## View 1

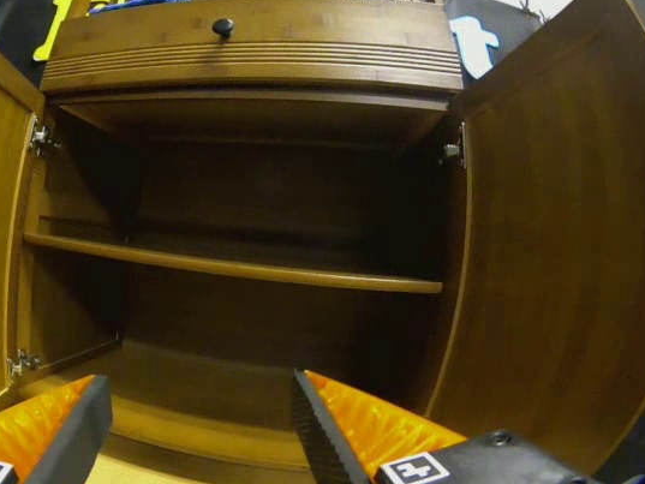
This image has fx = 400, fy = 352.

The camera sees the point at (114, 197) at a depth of 62.6 cm.
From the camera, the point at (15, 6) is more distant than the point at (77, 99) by 36.8 cm.
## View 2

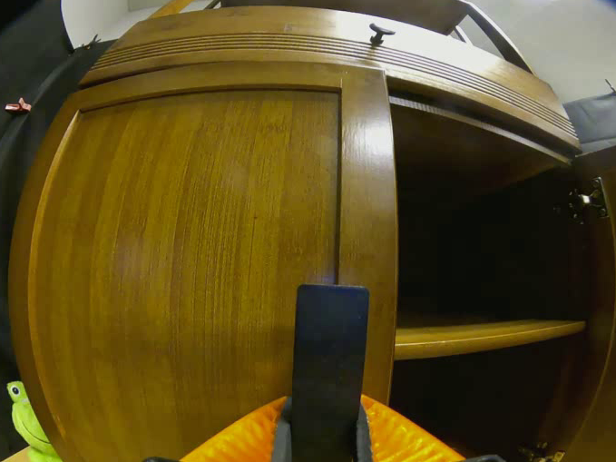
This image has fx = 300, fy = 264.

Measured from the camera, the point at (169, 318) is 13.9 cm away.
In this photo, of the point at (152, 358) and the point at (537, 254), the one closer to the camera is the point at (152, 358).
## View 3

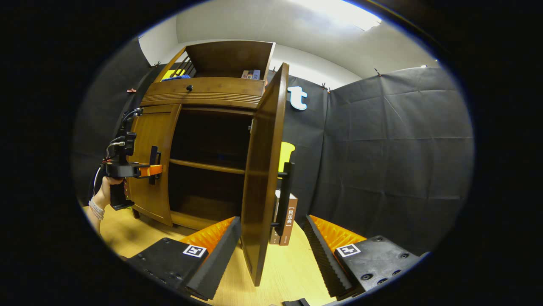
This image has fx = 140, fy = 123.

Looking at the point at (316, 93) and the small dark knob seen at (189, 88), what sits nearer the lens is the small dark knob seen at (189, 88).
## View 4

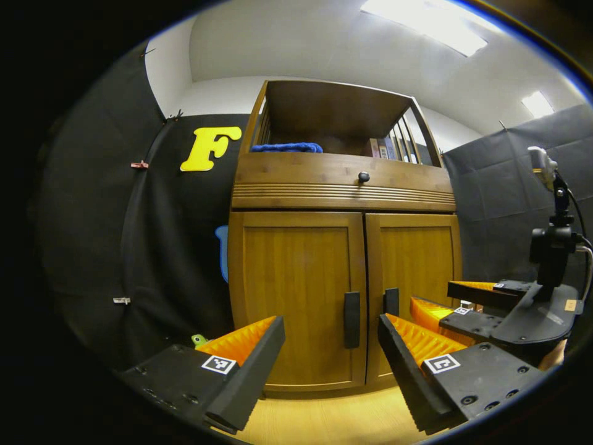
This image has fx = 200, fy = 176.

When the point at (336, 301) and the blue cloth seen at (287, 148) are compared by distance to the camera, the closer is the point at (336, 301).
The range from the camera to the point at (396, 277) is 37.0 cm.
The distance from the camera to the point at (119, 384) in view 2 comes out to 12.6 cm.
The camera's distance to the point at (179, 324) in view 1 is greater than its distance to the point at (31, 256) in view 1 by 32.0 cm.
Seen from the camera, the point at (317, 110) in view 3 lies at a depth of 116.1 cm.
